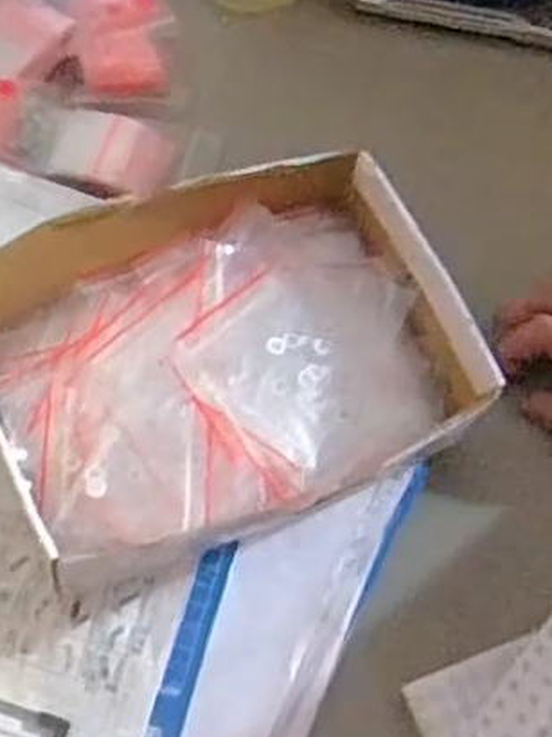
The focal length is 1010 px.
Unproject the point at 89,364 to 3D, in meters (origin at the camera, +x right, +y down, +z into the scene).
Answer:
(-0.097, -0.002, 0.516)

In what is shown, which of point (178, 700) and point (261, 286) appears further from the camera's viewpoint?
point (261, 286)

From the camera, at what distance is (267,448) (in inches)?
19.76

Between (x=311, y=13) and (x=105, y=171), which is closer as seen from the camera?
(x=105, y=171)

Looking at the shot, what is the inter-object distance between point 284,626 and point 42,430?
155 mm

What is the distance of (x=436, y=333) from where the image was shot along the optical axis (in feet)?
1.797

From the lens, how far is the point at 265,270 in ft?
1.777

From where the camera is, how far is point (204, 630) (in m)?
0.491

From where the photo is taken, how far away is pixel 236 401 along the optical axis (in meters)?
0.507

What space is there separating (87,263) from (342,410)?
0.155 meters

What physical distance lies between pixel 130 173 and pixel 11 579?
0.263 m

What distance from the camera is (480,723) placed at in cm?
47.9

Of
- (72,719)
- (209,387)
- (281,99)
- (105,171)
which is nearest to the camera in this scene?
(72,719)

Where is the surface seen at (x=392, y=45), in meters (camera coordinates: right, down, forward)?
(0.080, -0.224, 0.702)

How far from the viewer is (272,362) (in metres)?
0.518

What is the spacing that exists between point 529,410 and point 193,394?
193mm

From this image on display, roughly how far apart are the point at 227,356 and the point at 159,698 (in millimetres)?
170

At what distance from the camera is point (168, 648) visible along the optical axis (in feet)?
1.583

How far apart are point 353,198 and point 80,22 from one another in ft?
0.802

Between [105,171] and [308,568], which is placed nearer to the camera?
[308,568]

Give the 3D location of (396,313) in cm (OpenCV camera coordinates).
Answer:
(6.4, -3.0, 54.7)

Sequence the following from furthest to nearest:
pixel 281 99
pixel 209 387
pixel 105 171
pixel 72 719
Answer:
pixel 281 99, pixel 105 171, pixel 209 387, pixel 72 719

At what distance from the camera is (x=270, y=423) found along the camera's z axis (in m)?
0.507
